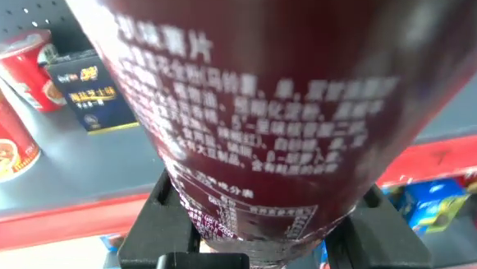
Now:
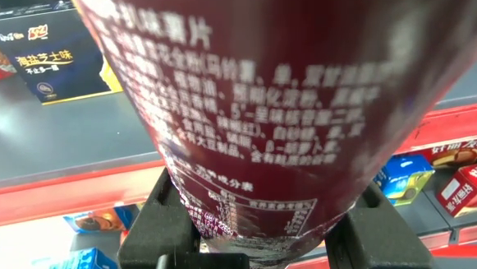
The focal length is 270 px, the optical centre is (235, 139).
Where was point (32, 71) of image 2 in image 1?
[81, 105]
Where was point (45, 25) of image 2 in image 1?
[94, 67]
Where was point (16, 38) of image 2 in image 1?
[71, 78]
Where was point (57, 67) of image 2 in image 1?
[101, 101]
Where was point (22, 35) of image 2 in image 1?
[75, 76]
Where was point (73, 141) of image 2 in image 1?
[114, 167]
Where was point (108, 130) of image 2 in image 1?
[145, 157]
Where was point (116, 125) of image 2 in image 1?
[151, 152]
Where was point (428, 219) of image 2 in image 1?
[466, 247]
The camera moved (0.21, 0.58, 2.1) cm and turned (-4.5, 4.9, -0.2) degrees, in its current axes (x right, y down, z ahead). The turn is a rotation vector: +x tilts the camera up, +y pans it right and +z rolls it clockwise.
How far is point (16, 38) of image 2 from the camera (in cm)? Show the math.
Match in image 1: (71, 78)
Lens distortion: small
Corrected for the turn = (71, 78) rotated by (4.5, -4.9, 0.2) degrees = (34, 50)
Disparity in x = 34 - 16 = 18 px
Pixels from centre = 34 - 235 = -201 px
Depth = (focal length · move right - pixels from centre · move ahead) / disparity = (270 · 0.21 - (-201) · 2.1) / 18 = (56.7 - (-422.1)) / 18 = 478.8 / 18 = 26.6 cm
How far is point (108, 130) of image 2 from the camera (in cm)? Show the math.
Match in image 1: (145, 157)
Lens distortion: small
Corrected for the turn = (145, 157) rotated by (4.5, -4.9, 0.2) degrees = (119, 136)
Disparity in x = 119 - 108 = 11 px
Pixels from centre = 119 - 235 = -116 px
Depth = (focal length · move right - pixels from centre · move ahead) / disparity = (270 · 0.21 - (-116) · 2.1) / 11 = (56.7 - (-243.6)) / 11 = 300.3 / 11 = 27.3 cm
